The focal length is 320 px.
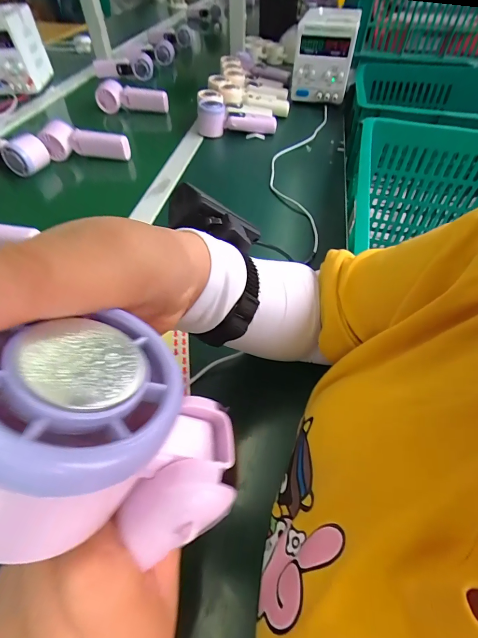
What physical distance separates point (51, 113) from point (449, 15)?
1039 millimetres

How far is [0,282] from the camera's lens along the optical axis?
2.79 inches

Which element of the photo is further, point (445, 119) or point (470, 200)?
point (470, 200)

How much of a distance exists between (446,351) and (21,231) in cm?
50.1

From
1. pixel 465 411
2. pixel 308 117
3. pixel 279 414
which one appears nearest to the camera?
pixel 465 411

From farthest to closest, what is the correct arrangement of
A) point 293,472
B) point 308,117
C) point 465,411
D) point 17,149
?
point 308,117 > point 17,149 > point 293,472 > point 465,411

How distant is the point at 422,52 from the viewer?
81.0 cm

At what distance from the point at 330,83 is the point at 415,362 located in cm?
81.4

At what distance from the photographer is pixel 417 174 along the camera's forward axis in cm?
65.6

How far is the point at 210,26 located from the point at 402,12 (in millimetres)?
2003

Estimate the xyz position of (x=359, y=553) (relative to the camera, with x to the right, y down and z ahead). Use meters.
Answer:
(0.063, 0.122, 0.165)

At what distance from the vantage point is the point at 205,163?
629 mm

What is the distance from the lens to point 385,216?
2.500 ft

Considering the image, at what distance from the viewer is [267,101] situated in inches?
29.88

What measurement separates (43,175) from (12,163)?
0.060 m

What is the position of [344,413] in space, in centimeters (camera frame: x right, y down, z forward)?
(7.2, 6.5, 21.7)

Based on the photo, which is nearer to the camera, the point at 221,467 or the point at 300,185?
the point at 221,467

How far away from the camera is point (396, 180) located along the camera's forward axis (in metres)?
0.678

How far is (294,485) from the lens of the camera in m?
0.229

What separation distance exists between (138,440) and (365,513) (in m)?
0.159

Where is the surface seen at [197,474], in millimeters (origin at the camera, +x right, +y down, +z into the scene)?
(-13, 48, 97)

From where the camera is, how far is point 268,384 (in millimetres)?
408
